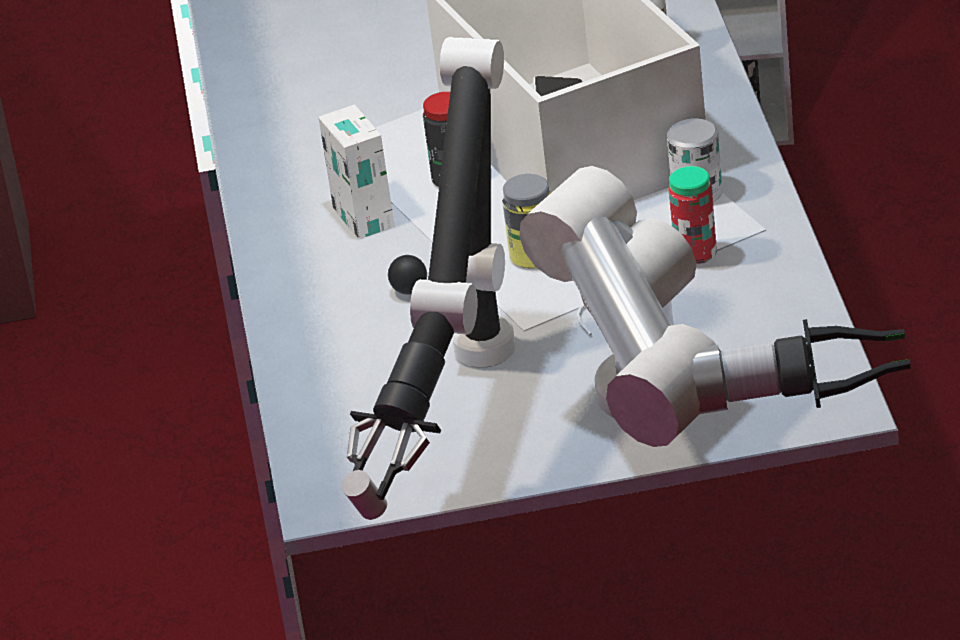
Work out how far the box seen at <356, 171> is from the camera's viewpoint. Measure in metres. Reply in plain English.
Roughly 4.92 m from the viewpoint.
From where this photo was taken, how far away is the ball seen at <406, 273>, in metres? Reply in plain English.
Estimated at 4.82 m.
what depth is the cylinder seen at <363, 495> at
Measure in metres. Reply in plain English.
Roughly 4.23 m from the viewpoint.
